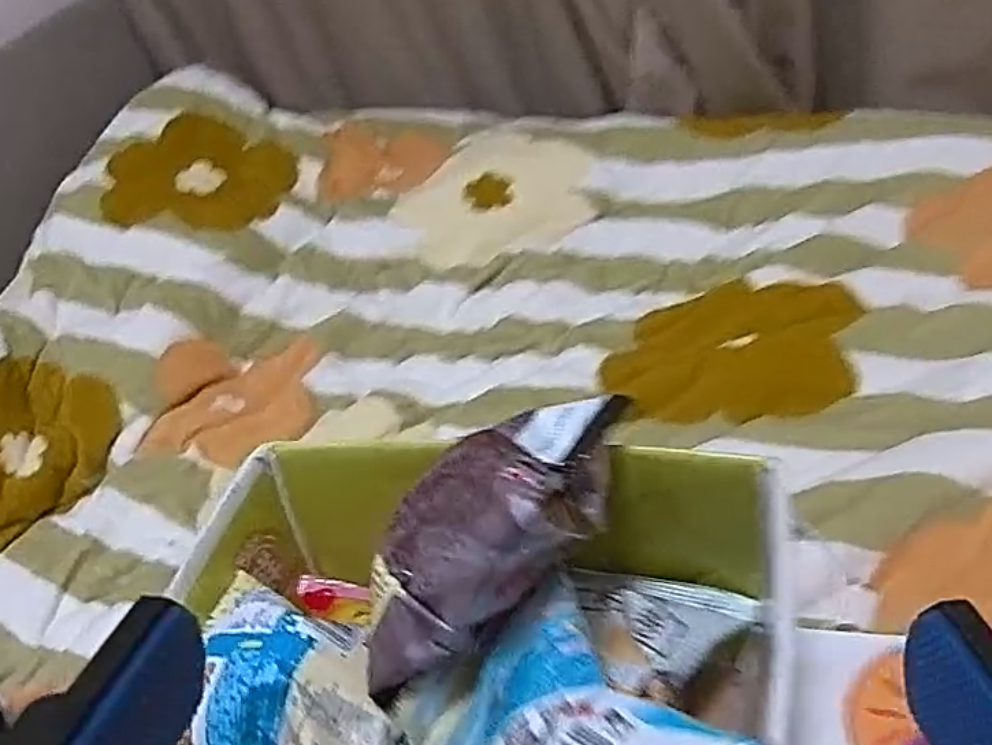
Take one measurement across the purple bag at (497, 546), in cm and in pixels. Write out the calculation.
Physical size ≈ 6.3 cm
Endpoints: (426, 471), (537, 588)
Size in pixels = √((537 - 426)² + (588 - 471)²) = 161 px
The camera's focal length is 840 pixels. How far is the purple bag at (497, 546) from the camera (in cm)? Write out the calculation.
Depth = focal length · physical size / size in pixels = 840 · 6.3 / 161 = 32.9 cm
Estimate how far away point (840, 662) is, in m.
0.393
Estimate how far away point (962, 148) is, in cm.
104.1
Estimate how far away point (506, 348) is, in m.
0.934
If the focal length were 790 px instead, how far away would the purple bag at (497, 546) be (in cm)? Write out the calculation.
Depth = focal length · physical size / size in pixels = 790 · 6.3 / 161 = 30.9 cm
